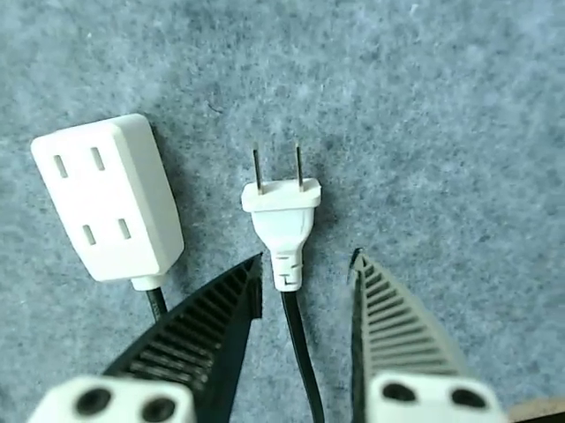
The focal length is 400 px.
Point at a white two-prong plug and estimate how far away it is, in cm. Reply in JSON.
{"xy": [281, 206], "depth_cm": 12.0}
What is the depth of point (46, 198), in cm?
13.9
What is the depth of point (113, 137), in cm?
10.9
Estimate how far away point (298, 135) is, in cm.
12.4
